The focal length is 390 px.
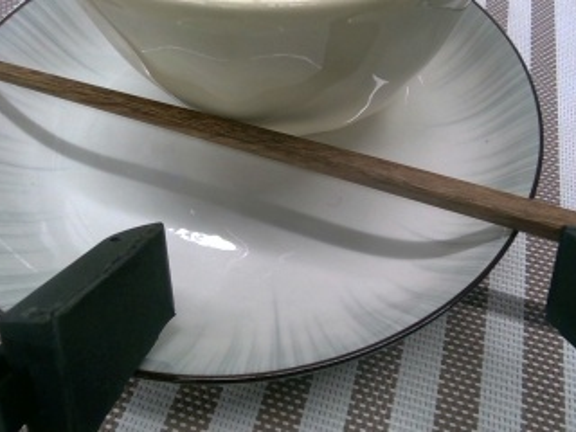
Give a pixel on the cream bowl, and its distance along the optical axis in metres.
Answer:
(285, 54), 0.082 metres

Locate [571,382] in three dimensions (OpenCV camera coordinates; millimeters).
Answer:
(79, 47, 102)

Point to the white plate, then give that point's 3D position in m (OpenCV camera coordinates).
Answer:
(240, 305), at (-0.013, 0.025, 0.110)

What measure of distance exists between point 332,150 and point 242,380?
0.180ft

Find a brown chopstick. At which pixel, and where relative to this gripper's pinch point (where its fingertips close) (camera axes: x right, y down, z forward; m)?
(321, 162), offset (-0.011, -0.019, -0.020)

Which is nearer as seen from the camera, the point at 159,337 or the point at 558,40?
the point at 159,337

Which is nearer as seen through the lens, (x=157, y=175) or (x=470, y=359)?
(x=470, y=359)

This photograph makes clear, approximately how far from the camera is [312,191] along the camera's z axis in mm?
130

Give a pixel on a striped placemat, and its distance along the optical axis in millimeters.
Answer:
(573,89), 158 millimeters

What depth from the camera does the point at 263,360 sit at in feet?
0.280

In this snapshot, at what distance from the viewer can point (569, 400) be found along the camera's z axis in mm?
100

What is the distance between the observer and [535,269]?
0.119 meters

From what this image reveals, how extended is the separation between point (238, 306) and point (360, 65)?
0.231ft

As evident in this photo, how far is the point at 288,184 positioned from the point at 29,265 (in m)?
0.075

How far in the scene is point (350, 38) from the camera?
0.259 feet

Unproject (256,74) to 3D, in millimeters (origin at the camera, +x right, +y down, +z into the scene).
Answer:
(-7, -32, 89)

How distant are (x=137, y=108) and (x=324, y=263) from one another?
65mm

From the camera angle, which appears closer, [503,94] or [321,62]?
[321,62]

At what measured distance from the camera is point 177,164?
13.9 centimetres

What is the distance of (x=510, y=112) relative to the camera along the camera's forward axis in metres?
0.120

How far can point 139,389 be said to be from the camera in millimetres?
110
